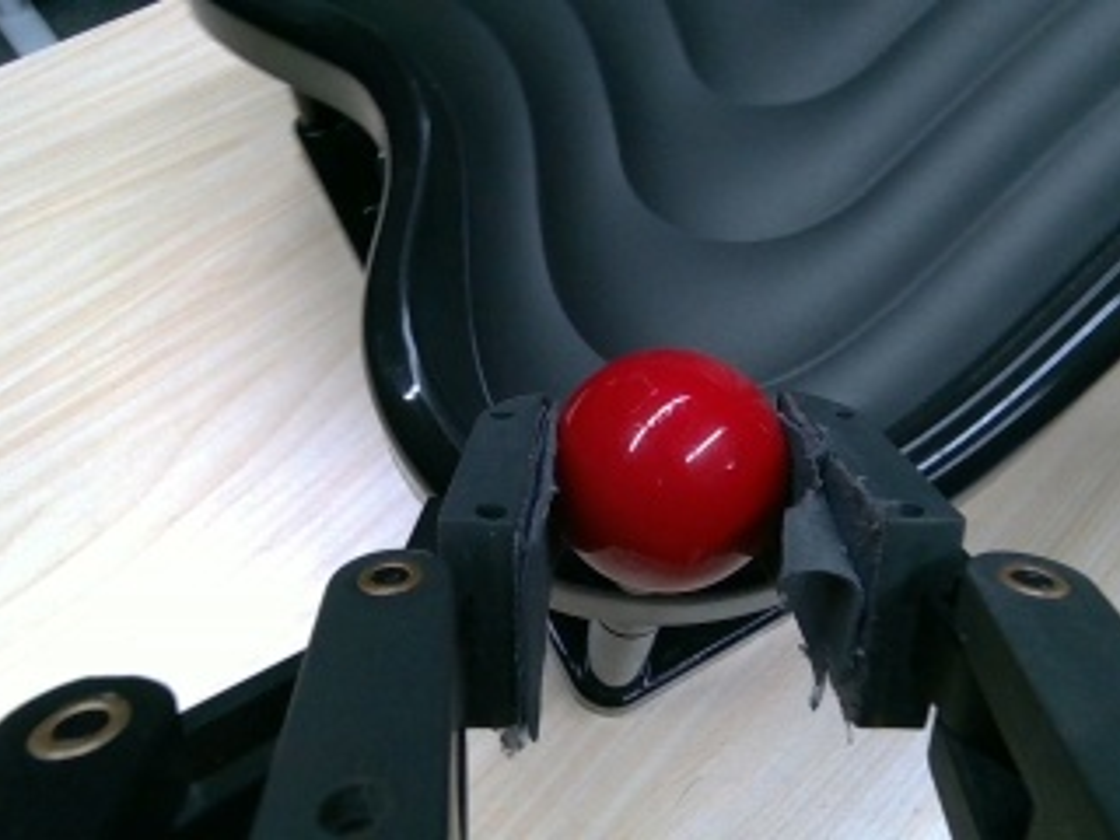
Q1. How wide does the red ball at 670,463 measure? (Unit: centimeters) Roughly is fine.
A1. The breadth of the red ball at 670,463 is about 3 cm.

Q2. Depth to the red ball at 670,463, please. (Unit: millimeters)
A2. The depth of the red ball at 670,463 is 91 mm.

